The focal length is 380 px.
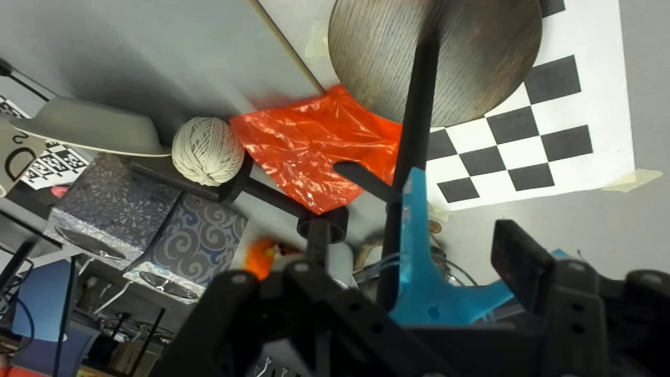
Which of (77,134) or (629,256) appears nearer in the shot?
(77,134)

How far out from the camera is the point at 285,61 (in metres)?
0.37

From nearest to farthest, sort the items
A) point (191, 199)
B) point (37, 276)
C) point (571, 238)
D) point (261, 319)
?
point (261, 319) → point (571, 238) → point (191, 199) → point (37, 276)

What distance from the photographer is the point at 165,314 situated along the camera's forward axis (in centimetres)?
433.8

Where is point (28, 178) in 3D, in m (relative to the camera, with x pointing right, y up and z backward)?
(-0.568, 0.020, -0.710)

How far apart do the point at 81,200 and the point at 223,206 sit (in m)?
0.19

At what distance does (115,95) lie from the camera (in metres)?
0.47

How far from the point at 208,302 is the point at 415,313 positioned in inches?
2.98

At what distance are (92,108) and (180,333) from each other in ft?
1.32

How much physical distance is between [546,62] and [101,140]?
418 mm

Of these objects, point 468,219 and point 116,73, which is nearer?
point 116,73

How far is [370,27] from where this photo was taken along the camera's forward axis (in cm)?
30.7

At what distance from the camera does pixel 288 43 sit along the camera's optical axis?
0.36m

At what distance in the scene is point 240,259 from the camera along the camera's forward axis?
70.1cm

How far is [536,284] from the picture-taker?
0.423ft

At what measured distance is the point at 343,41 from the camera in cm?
32.3

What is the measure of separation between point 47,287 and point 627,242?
4.560 ft

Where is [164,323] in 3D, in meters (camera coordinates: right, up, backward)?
(-2.030, -1.586, -4.536)

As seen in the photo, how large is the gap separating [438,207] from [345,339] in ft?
1.39

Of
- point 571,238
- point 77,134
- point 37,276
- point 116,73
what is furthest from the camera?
point 37,276

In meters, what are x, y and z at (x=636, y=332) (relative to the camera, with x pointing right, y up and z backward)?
(0.088, -0.042, -0.113)

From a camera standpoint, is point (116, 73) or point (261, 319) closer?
point (261, 319)

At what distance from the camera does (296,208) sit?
0.51 m
